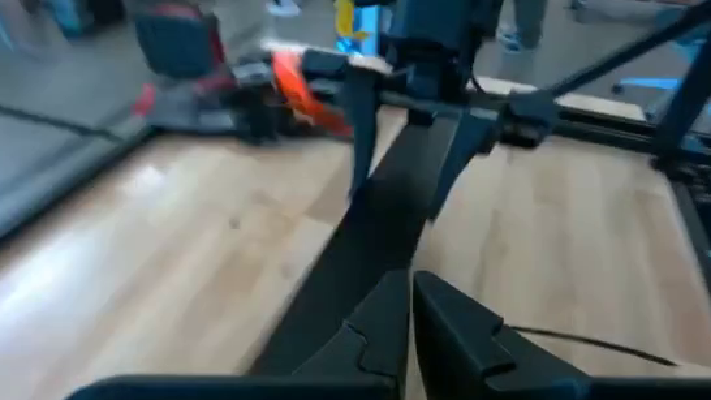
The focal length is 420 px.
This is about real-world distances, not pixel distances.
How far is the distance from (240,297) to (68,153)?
103.56 inches

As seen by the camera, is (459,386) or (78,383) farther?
(78,383)

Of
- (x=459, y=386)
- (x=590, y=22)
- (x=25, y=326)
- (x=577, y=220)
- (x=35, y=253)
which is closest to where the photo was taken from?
(x=459, y=386)

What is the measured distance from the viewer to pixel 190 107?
697 millimetres

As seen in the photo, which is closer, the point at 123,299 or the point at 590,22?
the point at 123,299

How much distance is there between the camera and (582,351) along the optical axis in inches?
15.27

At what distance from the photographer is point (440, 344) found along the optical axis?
7.5cm

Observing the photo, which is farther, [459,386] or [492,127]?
[492,127]

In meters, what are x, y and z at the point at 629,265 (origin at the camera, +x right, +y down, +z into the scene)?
(0.319, 0.076, 0.475)

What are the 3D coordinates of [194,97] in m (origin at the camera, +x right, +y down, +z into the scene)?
(-0.268, -0.171, 0.717)

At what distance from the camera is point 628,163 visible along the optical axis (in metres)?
0.65

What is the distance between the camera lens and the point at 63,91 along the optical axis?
10.117ft

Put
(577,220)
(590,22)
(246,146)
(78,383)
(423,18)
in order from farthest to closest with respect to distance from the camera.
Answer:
1. (590,22)
2. (246,146)
3. (577,220)
4. (78,383)
5. (423,18)

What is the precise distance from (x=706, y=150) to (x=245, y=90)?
746mm

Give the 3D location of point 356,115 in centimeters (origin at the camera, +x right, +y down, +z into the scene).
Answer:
(0.1, -6.0, 30.4)

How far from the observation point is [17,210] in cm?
50.6

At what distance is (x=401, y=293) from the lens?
0.09 meters

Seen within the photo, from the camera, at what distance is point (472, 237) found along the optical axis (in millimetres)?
505

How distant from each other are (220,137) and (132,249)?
248mm

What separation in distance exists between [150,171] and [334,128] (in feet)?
0.92

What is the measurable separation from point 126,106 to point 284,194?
9.482 ft

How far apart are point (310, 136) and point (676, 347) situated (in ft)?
1.77

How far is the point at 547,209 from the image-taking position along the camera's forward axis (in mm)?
551
